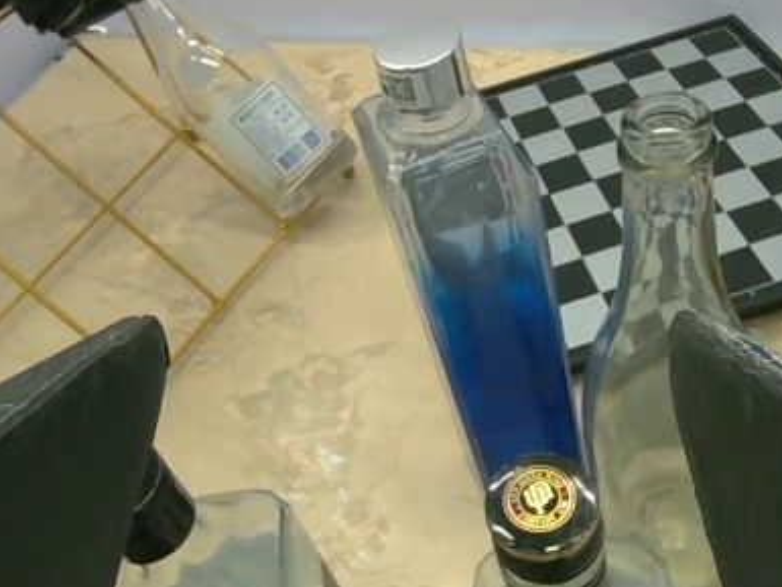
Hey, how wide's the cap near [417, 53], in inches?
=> 1.3 inches
